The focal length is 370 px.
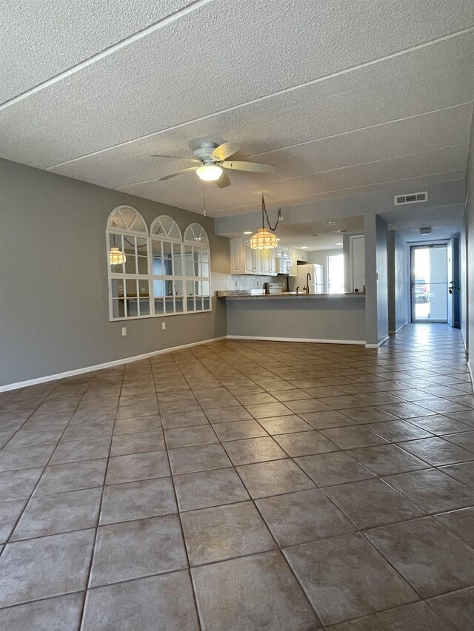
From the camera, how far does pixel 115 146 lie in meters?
3.73

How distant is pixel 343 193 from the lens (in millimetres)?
5828

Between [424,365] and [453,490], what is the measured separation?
3261mm

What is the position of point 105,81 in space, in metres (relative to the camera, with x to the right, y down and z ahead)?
(-0.92, -1.64, 2.58)

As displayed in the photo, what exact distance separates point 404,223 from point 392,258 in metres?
1.31

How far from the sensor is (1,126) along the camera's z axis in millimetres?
3232

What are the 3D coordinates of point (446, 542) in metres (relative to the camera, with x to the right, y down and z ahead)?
(0.81, 0.88, 1.43)

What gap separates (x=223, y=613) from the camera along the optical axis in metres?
1.13

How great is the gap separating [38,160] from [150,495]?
151 inches

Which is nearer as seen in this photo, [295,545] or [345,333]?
[295,545]

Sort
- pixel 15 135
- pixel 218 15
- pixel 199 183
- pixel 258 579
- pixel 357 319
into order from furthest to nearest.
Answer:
pixel 357 319 > pixel 199 183 > pixel 15 135 > pixel 218 15 > pixel 258 579

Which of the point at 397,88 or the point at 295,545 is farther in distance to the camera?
the point at 397,88

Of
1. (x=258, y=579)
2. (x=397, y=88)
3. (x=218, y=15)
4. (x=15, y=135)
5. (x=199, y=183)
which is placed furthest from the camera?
(x=199, y=183)

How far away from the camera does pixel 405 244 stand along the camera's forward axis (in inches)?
391

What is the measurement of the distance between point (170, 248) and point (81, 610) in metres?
5.70

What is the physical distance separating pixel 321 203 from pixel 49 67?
187 inches

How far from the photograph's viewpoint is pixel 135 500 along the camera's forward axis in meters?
1.79

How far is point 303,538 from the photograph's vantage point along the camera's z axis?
1.48 m

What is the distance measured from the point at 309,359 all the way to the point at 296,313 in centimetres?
203

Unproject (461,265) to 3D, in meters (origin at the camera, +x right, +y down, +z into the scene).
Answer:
(4.56, -1.01, 7.50)

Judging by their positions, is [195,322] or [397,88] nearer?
[397,88]

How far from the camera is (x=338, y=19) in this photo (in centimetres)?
205

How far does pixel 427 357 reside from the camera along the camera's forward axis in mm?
5262
